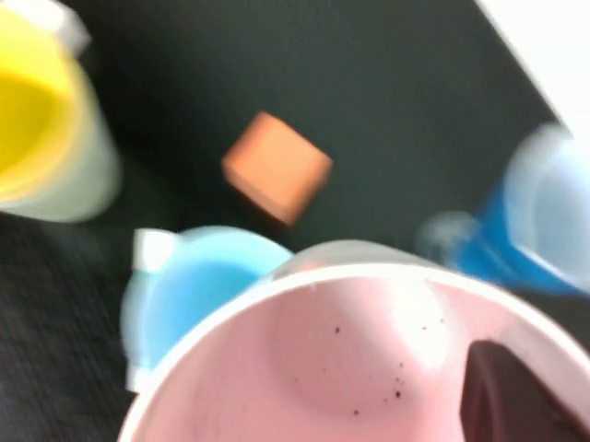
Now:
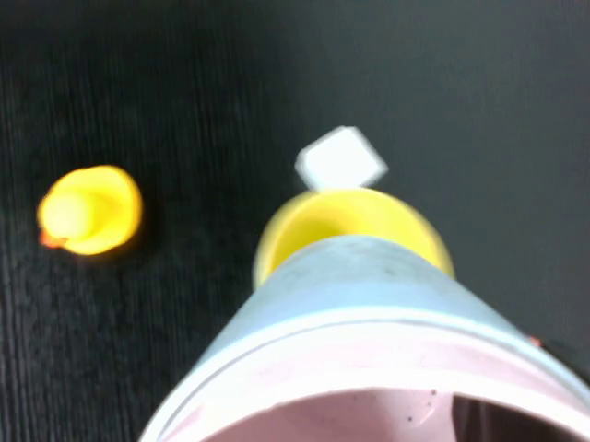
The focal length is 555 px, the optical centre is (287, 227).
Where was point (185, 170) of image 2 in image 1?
out of view
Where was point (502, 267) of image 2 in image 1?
[274, 85]
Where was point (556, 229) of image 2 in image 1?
[317, 30]
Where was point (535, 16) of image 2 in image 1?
out of view
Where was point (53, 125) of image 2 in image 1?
out of view
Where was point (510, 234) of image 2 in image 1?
[272, 51]
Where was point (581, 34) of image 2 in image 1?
out of view
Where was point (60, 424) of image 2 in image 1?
out of view
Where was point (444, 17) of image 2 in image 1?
out of view
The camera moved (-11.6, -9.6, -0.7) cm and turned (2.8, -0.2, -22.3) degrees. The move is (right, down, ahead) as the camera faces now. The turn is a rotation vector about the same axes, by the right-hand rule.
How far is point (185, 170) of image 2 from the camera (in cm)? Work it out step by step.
Match in image 1: out of view, so can't triangulate
Estimated depth ≈ 35.1 cm
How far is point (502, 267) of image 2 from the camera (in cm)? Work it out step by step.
Match in image 1: (274, 85)
Lens distortion: small
Corrected for the turn = (274, 85) rotated by (-2.8, 0.2, 22.3) degrees = (325, 119)
Shift in x = 325 − 502 = -177 px
Pixels from centre = 325 − 287 = 38 px
Depth = (focal length × move right − pixels from centre × move ahead) ÷ shift = (555 × (-11.6) − 38 × (-0.7)) ÷ (-177) = (-6438 − (-26.6)) ÷ (-177) = -6411.4 ÷ (-177) = 36.2 cm
